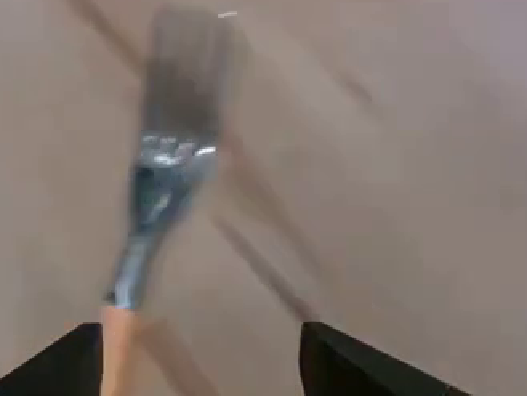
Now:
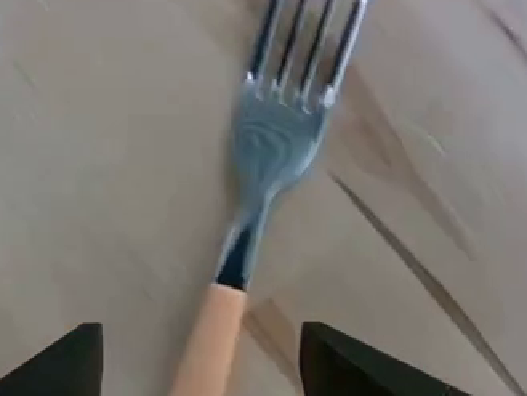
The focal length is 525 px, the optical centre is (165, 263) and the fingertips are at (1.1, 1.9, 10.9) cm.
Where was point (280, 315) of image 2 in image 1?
[171, 333]
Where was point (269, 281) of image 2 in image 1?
[159, 304]
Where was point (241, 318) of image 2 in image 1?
[133, 335]
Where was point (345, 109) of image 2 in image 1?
[223, 159]
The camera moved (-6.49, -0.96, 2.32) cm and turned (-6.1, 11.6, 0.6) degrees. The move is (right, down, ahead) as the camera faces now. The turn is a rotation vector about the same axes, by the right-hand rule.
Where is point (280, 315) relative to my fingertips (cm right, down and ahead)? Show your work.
Match in image 1: (171, 333)
Lens distortion: small
Corrected for the turn = (171, 333) rotated by (6.1, -11.6, -0.6) degrees = (64, 278)
Disparity in x = 64 - 280 = -216 px
Pixels from centre = 64 - 165 = -101 px
Depth = (focal length * move right - pixels from centre * move ahead) / disparity = (525 * (-6.49) - (-101) * 2.32) / (-216) = (-3407.25 - (-234.32)) / (-216) = -3172.93 / (-216) = 14.7 cm
Right of the camera = (x - centre x) * depth / focal length = (280 - 165) * 14.7 / 525 = 3.2 cm
Down from the camera = (y - centre y) * depth / focal length = (315 - 263) * 14.7 / 525 = 1.5 cm
From the fingertips = (right, down, depth) - fingertips = (3.2, 1.5, 14.7) - (1.1, 1.9, 10.9) = (2.1, -0.4, 3.8) cm
Is that point where the fingertips would close? no
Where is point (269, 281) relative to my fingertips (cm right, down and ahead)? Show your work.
Match in image 1: (159, 304)
Lens distortion: small
Corrected for the turn = (159, 304) rotated by (6.1, -11.6, -0.6) degrees = (51, 249)
Disparity in x = 51 - 269 = -218 px
Pixels from centre = 51 - 165 = -114 px
Depth = (focal length * move right - pixels from centre * move ahead) / disparity = (525 * (-6.49) - (-114) * 2.32) / (-218) = (-3407.25 - (-264.48)) / (-218) = -3142.77 / (-218) = 14.4 cm
Right of the camera = (x - centre x) * depth / focal length = (269 - 165) * 14.4 / 525 = 2.9 cm
Down from the camera = (y - centre y) * depth / focal length = (281 - 263) * 14.4 / 525 = 0.5 cm
From the fingertips = (right, down, depth) - fingertips = (2.9, 0.5, 14.4) - (1.1, 1.9, 10.9) = (1.8, -1.4, 3.5) cm
Is that point where the fingertips would close? no
